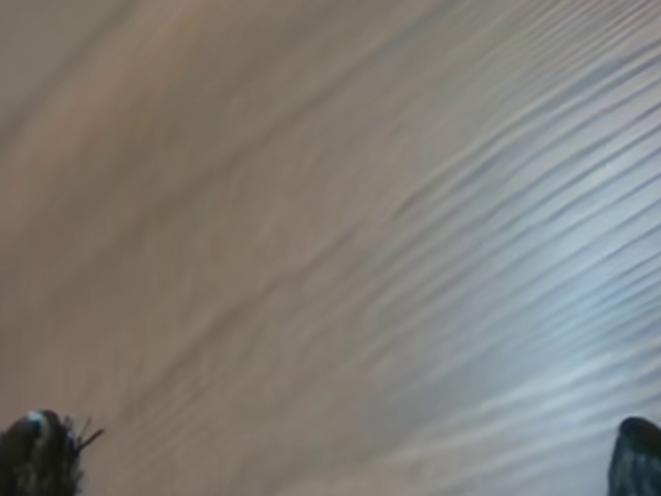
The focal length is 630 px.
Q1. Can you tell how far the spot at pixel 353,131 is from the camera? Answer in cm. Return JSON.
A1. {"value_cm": 37.6}

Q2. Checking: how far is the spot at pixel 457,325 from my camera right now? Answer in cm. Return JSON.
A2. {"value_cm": 33.7}

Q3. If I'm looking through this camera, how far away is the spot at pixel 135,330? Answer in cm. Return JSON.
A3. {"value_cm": 46.7}

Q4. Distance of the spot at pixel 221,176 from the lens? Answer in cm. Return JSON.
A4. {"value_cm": 43.0}

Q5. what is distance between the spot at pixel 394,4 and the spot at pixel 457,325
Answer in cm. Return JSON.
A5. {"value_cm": 18.8}

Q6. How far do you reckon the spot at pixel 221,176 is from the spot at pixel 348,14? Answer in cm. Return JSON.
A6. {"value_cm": 13.6}

